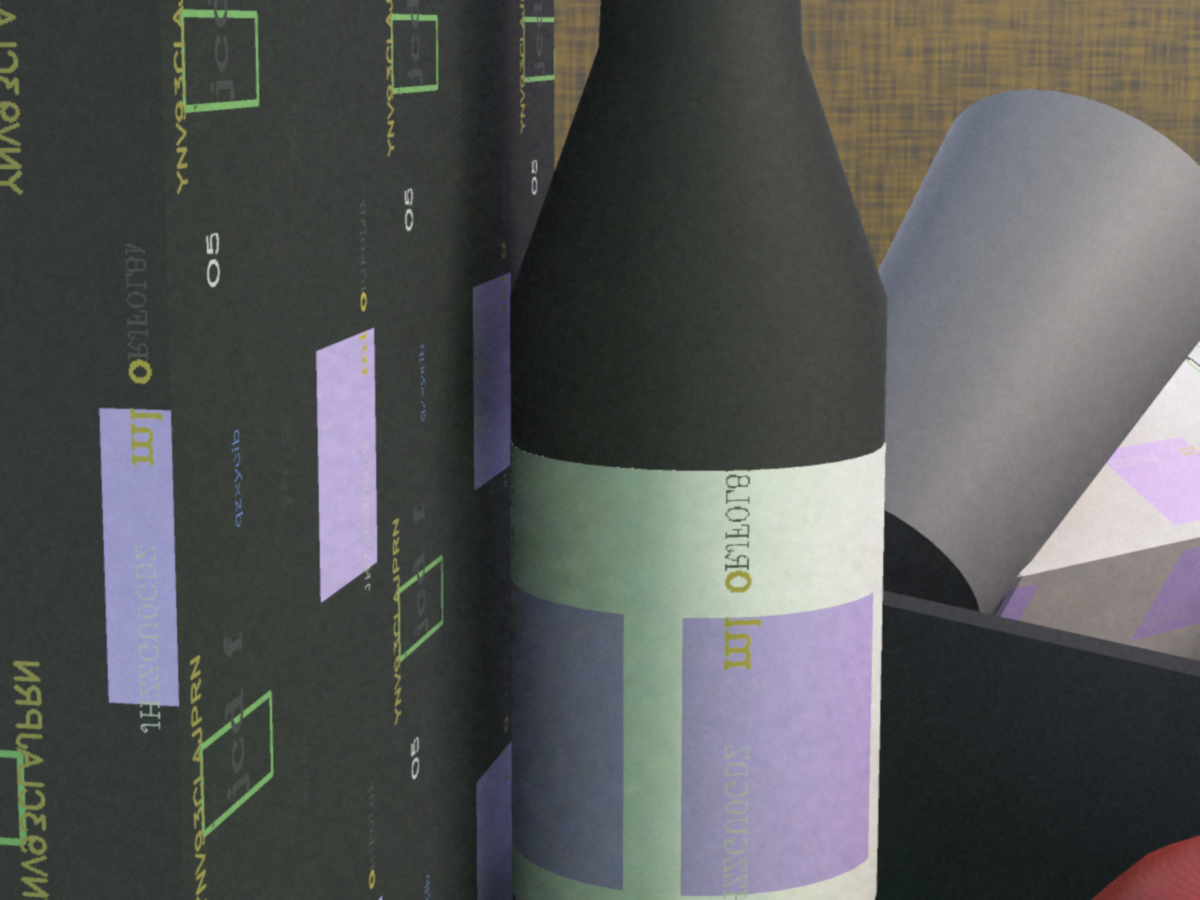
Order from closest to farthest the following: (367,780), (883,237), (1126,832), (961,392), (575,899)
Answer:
(367,780), (575,899), (1126,832), (961,392), (883,237)

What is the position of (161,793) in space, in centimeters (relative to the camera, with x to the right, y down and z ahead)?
(-4.9, 3.8, 27.9)

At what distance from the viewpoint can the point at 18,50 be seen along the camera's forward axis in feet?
0.88

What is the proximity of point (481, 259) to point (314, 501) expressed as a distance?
3.64 inches

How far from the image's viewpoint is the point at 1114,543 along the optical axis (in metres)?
0.57

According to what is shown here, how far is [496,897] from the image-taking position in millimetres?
431

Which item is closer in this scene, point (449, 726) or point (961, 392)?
point (449, 726)

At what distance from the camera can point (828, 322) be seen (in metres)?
0.38

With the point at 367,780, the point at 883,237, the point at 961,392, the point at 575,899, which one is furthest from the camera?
the point at 883,237

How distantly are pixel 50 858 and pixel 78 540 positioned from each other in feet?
0.12

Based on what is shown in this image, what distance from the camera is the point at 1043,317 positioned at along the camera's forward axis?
53.9 cm

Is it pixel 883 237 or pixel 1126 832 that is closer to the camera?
pixel 1126 832

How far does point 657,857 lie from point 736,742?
0.072ft

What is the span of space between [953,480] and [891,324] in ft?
0.14

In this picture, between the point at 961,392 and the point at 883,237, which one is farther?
the point at 883,237

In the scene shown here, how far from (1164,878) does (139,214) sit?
18.0 centimetres

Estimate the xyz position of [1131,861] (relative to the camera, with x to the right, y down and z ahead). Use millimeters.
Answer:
(91, 70, 428)

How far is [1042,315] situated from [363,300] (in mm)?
236

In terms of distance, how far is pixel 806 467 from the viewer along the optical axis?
378mm

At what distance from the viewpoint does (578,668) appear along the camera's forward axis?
386mm

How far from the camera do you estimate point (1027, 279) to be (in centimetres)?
54.2

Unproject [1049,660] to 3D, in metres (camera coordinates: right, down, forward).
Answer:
(0.078, 0.037, 0.437)

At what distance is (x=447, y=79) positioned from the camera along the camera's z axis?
380 mm
